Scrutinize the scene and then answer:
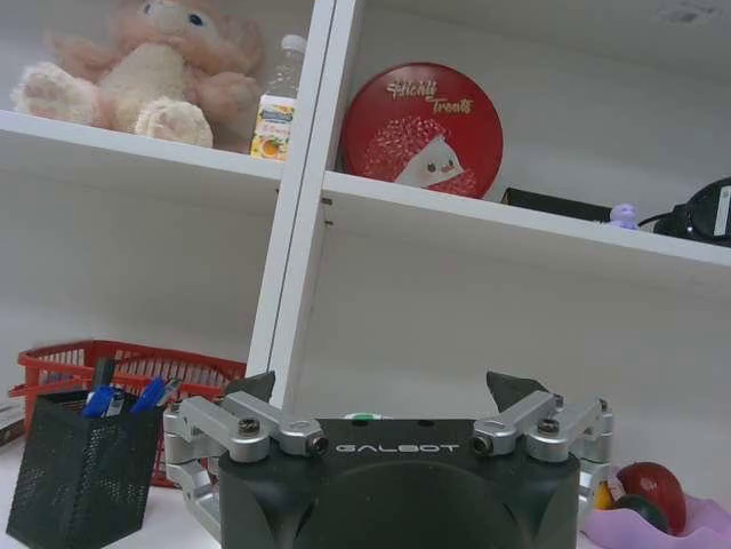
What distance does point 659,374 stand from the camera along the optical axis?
2.244 ft

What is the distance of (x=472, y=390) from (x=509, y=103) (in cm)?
43.9

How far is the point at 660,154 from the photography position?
69.2 centimetres

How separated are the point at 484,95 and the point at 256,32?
33.2 cm

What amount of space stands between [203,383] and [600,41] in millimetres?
759

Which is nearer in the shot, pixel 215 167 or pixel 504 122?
pixel 215 167

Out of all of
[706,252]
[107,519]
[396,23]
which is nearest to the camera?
[107,519]

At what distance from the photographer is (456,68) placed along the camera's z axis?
675mm

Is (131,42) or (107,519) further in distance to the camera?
(131,42)

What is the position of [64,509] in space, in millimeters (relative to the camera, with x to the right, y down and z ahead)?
(-223, 174, 335)

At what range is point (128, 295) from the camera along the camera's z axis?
632 mm

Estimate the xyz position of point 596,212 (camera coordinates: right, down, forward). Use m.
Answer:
(0.315, -0.089, 0.592)

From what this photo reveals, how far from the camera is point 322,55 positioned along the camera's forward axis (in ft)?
1.384

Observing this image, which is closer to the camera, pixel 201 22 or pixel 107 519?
pixel 107 519

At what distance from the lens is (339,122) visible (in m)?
0.514

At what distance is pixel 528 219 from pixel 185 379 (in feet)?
1.605

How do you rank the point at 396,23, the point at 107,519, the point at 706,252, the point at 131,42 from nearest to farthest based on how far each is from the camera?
1. the point at 107,519
2. the point at 706,252
3. the point at 131,42
4. the point at 396,23

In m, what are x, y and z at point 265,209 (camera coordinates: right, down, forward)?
(-0.124, -0.090, 0.587)

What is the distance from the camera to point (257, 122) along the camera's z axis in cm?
46.3

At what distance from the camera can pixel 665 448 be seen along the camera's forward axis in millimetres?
681

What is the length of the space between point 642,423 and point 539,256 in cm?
33.5

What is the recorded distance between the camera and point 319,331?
65.9 centimetres

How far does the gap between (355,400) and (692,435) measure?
0.523m
